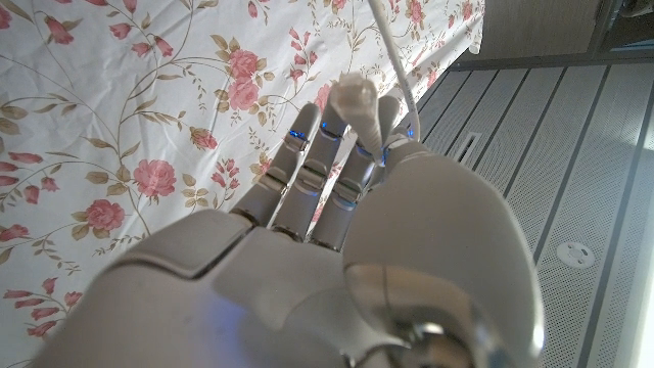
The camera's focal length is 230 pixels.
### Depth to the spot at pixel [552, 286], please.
938 millimeters.

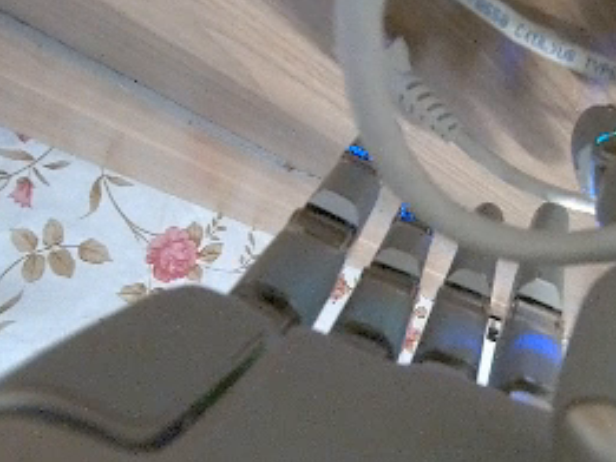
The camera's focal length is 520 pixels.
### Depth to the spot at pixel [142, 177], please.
540 millimeters.

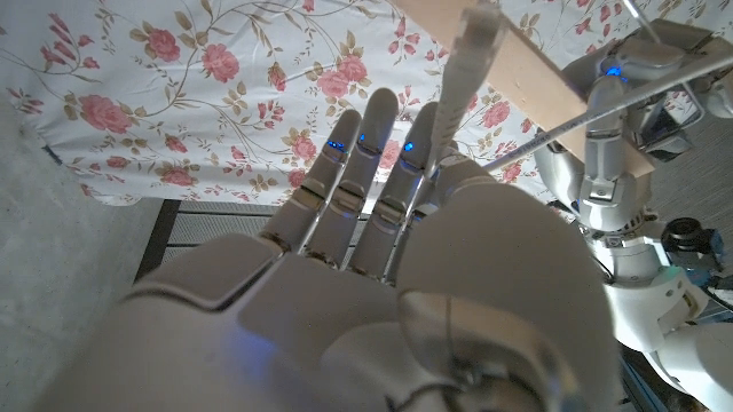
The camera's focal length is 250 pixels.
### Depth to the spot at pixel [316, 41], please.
468 millimeters.

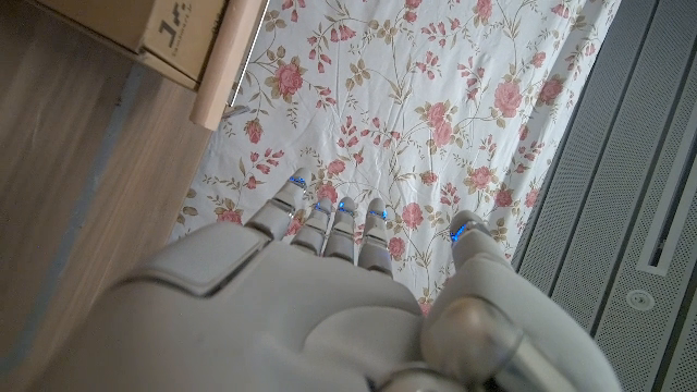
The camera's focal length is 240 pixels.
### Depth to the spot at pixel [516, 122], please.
660 millimeters.

